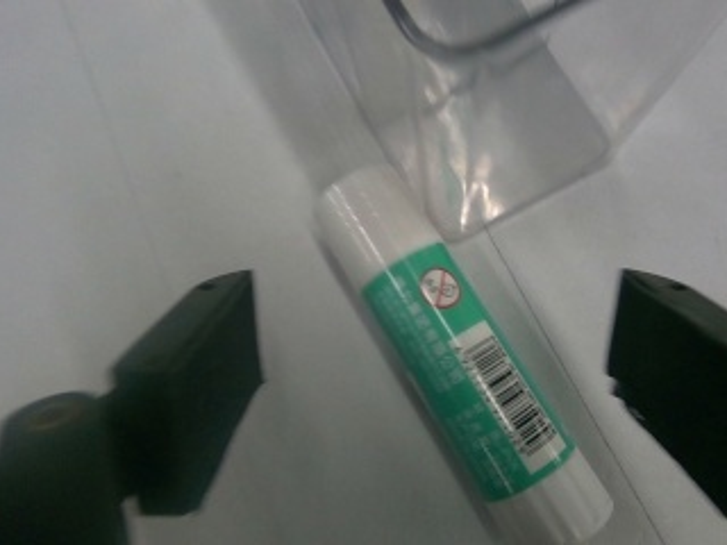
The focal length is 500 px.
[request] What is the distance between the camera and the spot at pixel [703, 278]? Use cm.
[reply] approximately 12.7 centimetres
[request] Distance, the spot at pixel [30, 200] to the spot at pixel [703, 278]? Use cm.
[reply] approximately 20.4 centimetres
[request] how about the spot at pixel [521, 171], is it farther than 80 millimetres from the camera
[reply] yes
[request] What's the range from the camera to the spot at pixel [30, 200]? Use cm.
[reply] approximately 16.5 centimetres
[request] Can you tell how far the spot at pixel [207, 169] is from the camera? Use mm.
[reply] approximately 157 millimetres
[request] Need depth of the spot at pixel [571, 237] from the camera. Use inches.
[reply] approximately 5.3 inches
